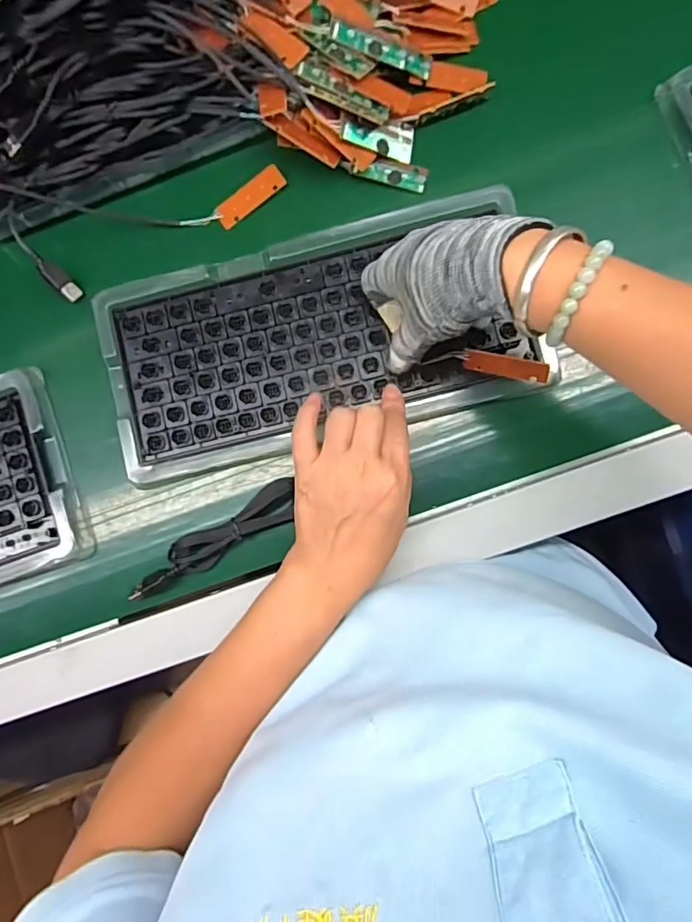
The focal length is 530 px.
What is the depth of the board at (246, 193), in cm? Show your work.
Edge pixels: (219, 222), (281, 172)
True span: about 6.3 cm
Apparent span = sqrt((281 - 219)^2 + (222 - 172)^2) = 80 px
Depth = focal length * true span / apparent span = 530 * 6.3 / 80 = 41.7 cm
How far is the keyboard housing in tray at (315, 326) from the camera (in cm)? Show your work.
Edge pixels: (93, 314), (514, 209)
True span: about 33.0 cm
Apparent span = sqrt((514 - 93)^2 + (314 - 209)^2) = 434 px
Depth = focal length * true span / apparent span = 530 * 33.0 / 434 = 40.3 cm
